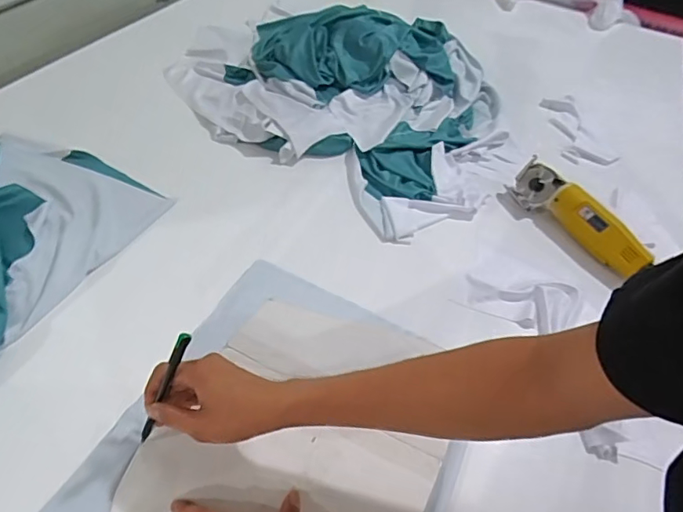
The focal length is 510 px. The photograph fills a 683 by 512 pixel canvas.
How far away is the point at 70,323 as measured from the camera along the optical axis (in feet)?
2.065

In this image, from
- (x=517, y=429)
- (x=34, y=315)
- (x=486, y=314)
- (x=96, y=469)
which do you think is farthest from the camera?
(x=486, y=314)

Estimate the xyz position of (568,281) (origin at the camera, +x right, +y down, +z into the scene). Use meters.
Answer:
(0.341, 0.037, 0.774)

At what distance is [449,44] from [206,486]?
3.413 ft

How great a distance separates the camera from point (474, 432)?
441mm

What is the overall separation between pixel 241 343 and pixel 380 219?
0.976 ft

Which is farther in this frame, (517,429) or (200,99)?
(200,99)

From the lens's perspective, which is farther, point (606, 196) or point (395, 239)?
point (606, 196)

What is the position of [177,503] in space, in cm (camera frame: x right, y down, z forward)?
(-16.0, 24.1, 50.8)

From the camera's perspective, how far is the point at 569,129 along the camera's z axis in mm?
1064

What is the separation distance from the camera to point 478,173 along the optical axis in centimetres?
93.0

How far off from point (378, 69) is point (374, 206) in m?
0.336

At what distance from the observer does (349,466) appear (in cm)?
55.1

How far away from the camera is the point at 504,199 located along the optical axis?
881 mm

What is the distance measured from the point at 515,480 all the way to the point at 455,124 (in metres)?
0.641

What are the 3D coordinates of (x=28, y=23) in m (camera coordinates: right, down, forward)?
(-0.784, -0.583, 1.248)

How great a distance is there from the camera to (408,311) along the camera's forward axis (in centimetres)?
71.0

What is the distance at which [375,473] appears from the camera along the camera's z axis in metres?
0.547

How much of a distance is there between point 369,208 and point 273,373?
0.322 meters

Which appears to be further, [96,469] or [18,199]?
[18,199]

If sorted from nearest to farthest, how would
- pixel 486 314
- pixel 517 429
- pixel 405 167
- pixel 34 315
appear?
pixel 517 429 → pixel 34 315 → pixel 486 314 → pixel 405 167

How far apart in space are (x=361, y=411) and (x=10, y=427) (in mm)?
401

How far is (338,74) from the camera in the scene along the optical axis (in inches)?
38.43
